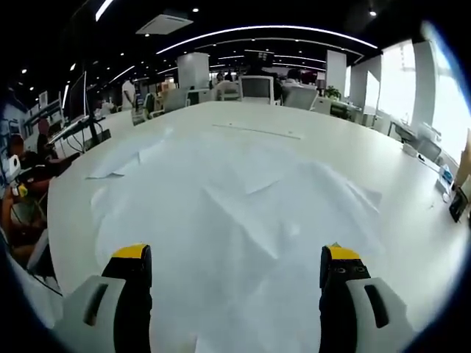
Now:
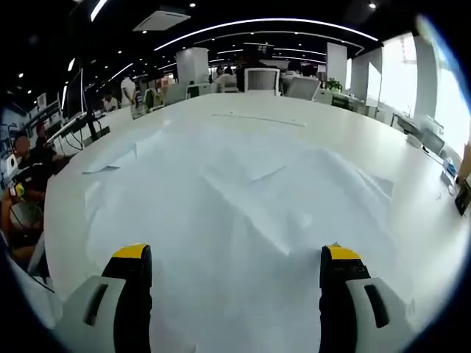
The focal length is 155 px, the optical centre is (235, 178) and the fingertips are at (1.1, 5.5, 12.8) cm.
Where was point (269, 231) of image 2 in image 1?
[263, 240]
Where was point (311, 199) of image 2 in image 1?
[302, 211]
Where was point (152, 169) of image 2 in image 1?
[156, 179]
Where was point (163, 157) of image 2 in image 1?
[164, 167]
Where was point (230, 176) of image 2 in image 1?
[228, 188]
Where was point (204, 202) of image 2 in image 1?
[204, 212]
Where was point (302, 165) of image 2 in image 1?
[295, 178]
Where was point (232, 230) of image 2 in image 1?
[230, 238]
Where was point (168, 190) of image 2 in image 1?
[171, 200]
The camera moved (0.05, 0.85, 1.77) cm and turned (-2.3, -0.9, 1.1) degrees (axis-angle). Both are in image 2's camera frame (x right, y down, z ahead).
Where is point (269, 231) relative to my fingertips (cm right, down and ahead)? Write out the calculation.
In image 1: (263, 240)
Lens distortion: small
Without the rotation = (263, 240) rotated by (2.3, 0.9, -1.1) degrees = (266, 233)
Parallax in x = 266 − 269 = -3 px, too small to triangulate
Estimated depth ≈ 13.2 cm
Right of the camera ≈ 3.0 cm
Down from the camera ≈ 4.7 cm
From the fingertips = (right, down, depth) − fingertips = (3.0, 4.7, 13.2) − (1.1, 5.5, 12.8) = (1.9, -0.8, 0.4) cm
Between the fingers? yes
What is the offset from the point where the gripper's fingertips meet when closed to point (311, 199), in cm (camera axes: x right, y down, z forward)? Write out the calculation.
In image 1: (302, 211)
Lens distortion: small
Without the rotation = (302, 211) rotated by (2.3, 0.9, -1.1) degrees = (305, 203)
Parallax in x = 305 − 311 = -6 px, too small to triangulate
Estimated depth ≈ 15.8 cm
Right of the camera ≈ 8.5 cm
Down from the camera ≈ 2.4 cm
From the fingertips = (right, down, depth) − fingertips = (8.5, 2.4, 15.8) − (1.1, 5.5, 12.8) = (7.4, -3.1, 3.0) cm
Between the fingers? no
